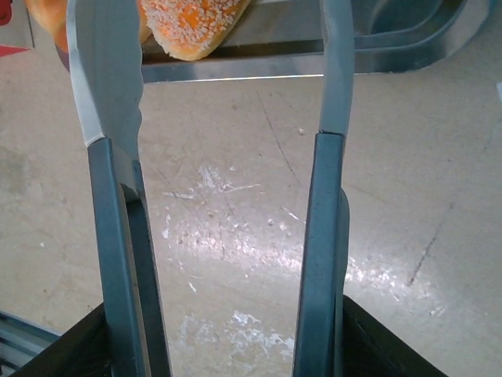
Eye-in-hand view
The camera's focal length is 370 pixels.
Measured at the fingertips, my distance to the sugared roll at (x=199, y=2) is 0.143 m.
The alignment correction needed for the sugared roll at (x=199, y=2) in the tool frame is 0.014 m left and 0.072 m up.
